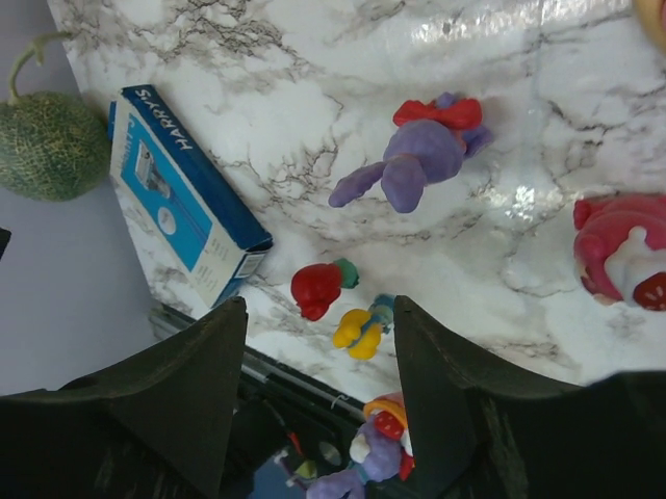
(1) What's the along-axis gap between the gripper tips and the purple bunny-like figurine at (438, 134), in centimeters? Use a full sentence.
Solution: The approach depth from the fingertips to the purple bunny-like figurine at (438, 134) is about 7.0 cm.
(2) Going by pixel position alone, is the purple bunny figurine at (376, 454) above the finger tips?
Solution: No.
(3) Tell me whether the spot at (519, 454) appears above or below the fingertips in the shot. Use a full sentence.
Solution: The spot at (519, 454) appears below the fingertips in the shot.
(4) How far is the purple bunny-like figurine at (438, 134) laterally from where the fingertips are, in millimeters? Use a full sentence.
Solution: Measured left/right from the fingertips, the purple bunny-like figurine at (438, 134) sits 51 mm to the right.
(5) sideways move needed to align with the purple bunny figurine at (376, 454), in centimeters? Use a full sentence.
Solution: In the left-right direction, the purple bunny figurine at (376, 454) is displaced from the claw by 3.1 cm to the right.
